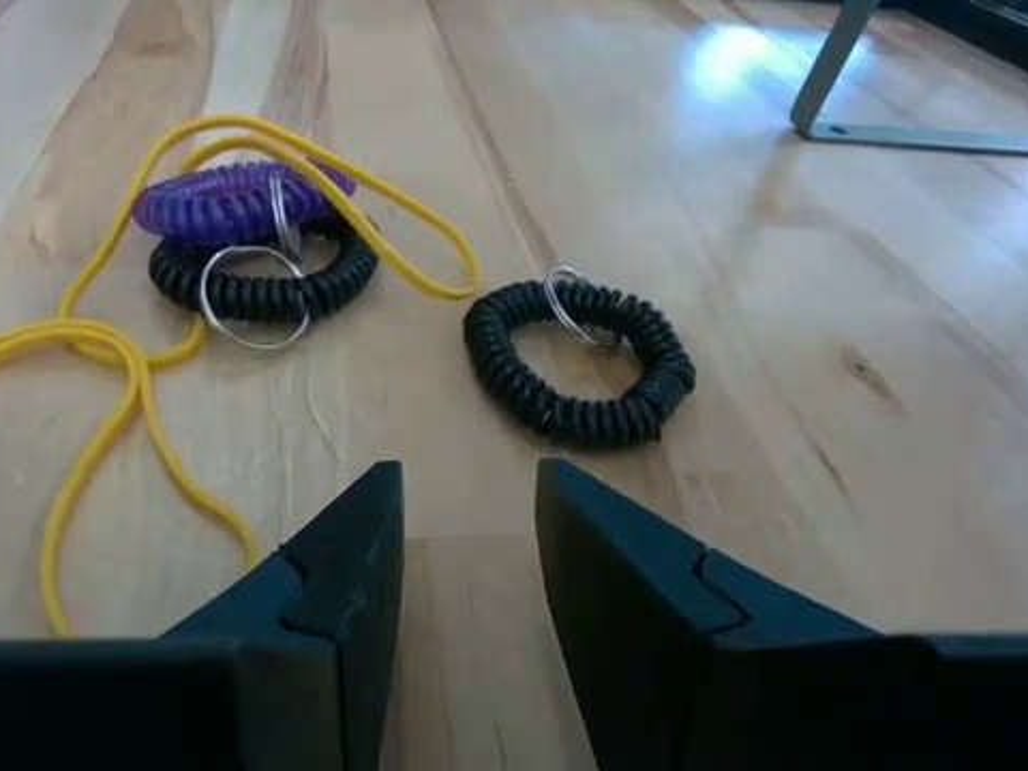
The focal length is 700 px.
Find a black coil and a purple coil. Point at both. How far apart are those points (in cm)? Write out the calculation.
Black coil: at (605, 425), depth ≈ 14.0 cm
Purple coil: at (204, 206), depth ≈ 15.5 cm
Gap in the image plane ≈ 9.7 cm
Depth gap = 15.5 - 14.0 = 1.5 cm
Distance = √(gap in the image plane² + depth gap²) = √(9.7² + 1.5²) = 9.8 cm
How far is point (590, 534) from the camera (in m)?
0.084
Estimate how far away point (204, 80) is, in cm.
25.8
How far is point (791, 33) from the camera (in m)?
0.399
